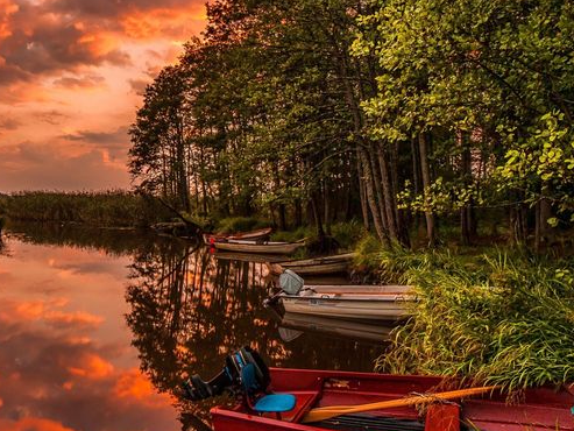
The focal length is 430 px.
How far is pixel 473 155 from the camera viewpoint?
19.6 meters

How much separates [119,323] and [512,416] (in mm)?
9771

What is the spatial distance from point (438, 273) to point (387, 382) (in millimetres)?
5534

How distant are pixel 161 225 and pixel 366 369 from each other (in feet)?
106

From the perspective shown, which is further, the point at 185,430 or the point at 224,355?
the point at 224,355

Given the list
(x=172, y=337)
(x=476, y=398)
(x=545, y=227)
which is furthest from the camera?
(x=545, y=227)

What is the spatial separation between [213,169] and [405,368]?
2485 cm

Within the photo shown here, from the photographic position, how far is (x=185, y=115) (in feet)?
124

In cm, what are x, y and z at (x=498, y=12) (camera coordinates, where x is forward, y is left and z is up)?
(797, -345, 352)

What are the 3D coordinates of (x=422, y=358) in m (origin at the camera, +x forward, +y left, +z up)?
(9.22, -2.35, -2.62)

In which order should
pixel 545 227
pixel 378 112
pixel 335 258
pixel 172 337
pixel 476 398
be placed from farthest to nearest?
1. pixel 335 258
2. pixel 545 227
3. pixel 172 337
4. pixel 378 112
5. pixel 476 398

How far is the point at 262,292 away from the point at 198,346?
675 centimetres

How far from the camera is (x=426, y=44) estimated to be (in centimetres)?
781

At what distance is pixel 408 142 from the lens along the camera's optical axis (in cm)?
2350

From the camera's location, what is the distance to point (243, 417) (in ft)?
19.4

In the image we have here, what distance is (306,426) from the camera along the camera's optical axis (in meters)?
5.56

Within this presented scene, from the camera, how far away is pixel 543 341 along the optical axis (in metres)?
7.46

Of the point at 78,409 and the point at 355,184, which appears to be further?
the point at 355,184

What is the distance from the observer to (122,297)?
15359 mm

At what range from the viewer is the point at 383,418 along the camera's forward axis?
6639 millimetres

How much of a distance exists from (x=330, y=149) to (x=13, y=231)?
32.0 m

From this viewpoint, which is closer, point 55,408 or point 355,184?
point 55,408

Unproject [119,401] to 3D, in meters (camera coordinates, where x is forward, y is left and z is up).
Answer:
(7.90, 3.20, -3.43)
